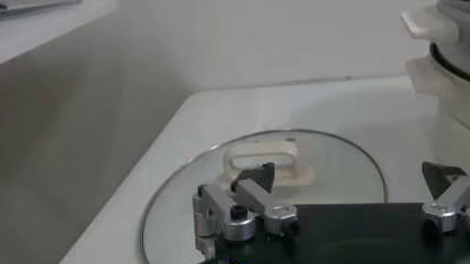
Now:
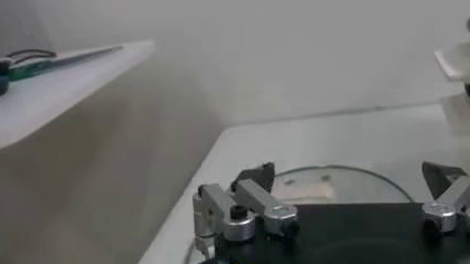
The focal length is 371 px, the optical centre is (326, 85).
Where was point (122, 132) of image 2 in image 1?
[81, 95]
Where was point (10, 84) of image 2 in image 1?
out of view
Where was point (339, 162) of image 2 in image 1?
[305, 127]
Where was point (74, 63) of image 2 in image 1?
[25, 14]
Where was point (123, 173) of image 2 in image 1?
[82, 139]
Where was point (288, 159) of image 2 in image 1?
[254, 123]
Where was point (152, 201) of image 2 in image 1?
[113, 168]
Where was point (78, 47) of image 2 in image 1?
[32, 2]
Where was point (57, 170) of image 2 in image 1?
[8, 134]
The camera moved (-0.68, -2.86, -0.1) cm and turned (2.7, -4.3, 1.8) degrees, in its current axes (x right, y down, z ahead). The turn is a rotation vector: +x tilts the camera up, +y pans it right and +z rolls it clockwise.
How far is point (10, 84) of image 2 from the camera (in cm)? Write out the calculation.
Same point in image 1: out of view, so can't triangulate
Depth by eye: about 48.0 cm
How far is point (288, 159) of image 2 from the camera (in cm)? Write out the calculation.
Same point in image 1: (254, 123)
Lens distortion: small
Without the rotation = (254, 123) rotated by (-2.7, 4.3, -1.8) degrees = (284, 142)
Disparity in y = 142 - 159 = -17 px
Pixels from centre = 142 - 85 = 57 px
Depth = (focal length * move down - pixels from centre * move ahead) / disparity = (371 * (-2.86) - 57 * (-0.1)) / (-17) = (-1061.06 - (-5.7)) / (-17) = -1055.36 / (-17) = 62.1 cm
